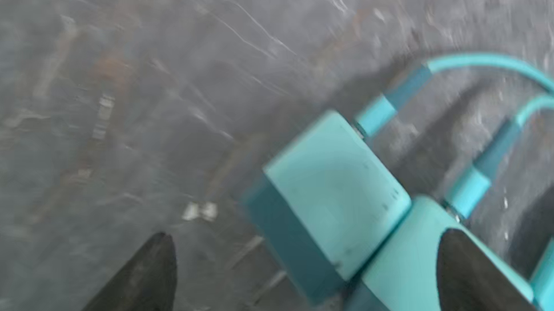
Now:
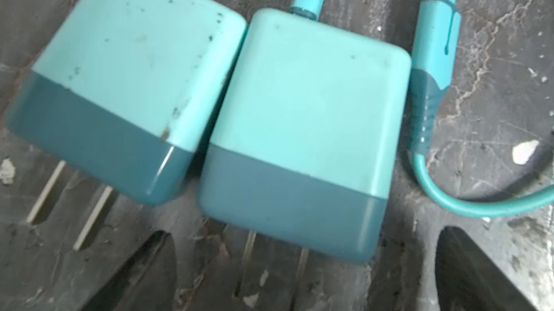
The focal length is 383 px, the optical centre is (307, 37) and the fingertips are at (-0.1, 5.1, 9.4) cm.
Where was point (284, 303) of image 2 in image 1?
out of view
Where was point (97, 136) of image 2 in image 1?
[291, 238]
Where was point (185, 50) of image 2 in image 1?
[365, 208]
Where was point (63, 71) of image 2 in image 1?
[285, 185]
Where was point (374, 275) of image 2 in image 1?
out of view
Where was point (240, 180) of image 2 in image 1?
out of view
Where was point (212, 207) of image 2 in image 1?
out of view
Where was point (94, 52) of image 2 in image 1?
[306, 180]
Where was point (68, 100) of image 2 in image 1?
[282, 206]
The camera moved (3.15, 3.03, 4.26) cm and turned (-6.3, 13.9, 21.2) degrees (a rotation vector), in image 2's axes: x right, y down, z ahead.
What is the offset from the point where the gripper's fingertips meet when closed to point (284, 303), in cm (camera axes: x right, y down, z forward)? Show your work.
Same point in image 1: out of view, so can't triangulate
Estimated depth ≈ 10.0 cm
Right of the camera ≈ -0.6 cm
Down from the camera ≈ 6.5 cm
From the fingertips = (right, down, depth) - fingertips = (-0.6, 6.5, 10.0) - (-0.1, 5.1, 9.4) = (-0.5, 1.4, 0.6) cm
Between the fingers? maybe
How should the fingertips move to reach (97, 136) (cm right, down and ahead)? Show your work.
Same point in image 1: (291, 238)
Lens distortion: small
With the camera's turn undone = (291, 238) rotated by (6.3, -13.9, -21.2) degrees = (266, 200)
Parallax in x = 266 - 97 = 169 px
Pixels from centre = 266 - 307 = -41 px
Depth = (focal length × move right - pixels from centre × move ahead) / parallax = (383 × 3.15 - (-41) × 4.26) / 169 = (1206.45 - (-174.66)) / 169 = 1381.11 / 169 = 8.2 cm
Right of the camera = (x - centre x) × depth / focal length = (97 - 307) × 8.2 / 383 = -4.5 cm
Down from the camera = (y - centre y) × depth / focal length = (136 - 37) × 8.2 / 383 = 2.1 cm
From the fingertips = (right, down, depth) - fingertips = (-4.5, 2.1, 8.2) - (-0.1, 5.1, 9.4) = (-4.4, -3.0, -1.2) cm
Between the fingers? no
